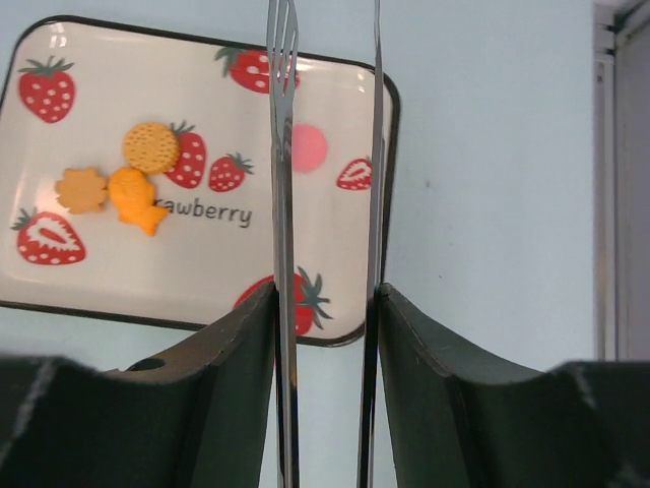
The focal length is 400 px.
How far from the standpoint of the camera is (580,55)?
41.8 cm

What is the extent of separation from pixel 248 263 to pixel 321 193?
0.092m

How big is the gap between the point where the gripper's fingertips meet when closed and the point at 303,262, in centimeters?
20.9

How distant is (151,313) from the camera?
1.114 feet

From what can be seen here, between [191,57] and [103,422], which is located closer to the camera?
[103,422]

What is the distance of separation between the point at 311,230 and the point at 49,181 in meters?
0.237

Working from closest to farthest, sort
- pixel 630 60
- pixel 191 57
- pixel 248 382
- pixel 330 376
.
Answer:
pixel 248 382
pixel 330 376
pixel 191 57
pixel 630 60

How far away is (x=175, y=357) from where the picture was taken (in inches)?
3.18

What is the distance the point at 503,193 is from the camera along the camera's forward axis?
386 millimetres

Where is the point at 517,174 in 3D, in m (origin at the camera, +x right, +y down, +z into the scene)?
(0.186, -0.071, 0.391)

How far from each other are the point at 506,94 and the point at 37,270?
1.547 ft

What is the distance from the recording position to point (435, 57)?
402 millimetres

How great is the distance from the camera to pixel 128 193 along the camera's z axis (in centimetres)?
33.9

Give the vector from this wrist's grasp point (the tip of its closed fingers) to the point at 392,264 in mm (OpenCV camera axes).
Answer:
(59, 0, 217)

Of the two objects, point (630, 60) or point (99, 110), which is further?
point (630, 60)

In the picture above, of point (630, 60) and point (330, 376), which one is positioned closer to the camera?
point (330, 376)

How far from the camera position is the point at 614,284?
410 mm

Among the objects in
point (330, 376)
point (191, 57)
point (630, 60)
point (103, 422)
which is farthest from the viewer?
point (630, 60)

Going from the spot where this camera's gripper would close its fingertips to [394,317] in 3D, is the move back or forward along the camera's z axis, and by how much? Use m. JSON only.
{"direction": "back", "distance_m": 0.039}

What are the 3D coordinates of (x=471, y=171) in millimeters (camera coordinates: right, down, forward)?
(139, -73, 387)

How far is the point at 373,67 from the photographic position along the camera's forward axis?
38.9 centimetres

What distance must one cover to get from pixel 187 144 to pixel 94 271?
5.45 inches

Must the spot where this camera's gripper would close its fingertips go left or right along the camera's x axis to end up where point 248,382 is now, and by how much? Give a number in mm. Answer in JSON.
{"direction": "left", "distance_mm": 18}

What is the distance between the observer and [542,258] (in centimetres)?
38.0

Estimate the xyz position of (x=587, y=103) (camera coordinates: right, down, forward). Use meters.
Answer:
(0.269, -0.150, 0.410)

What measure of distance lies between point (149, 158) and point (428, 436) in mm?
347
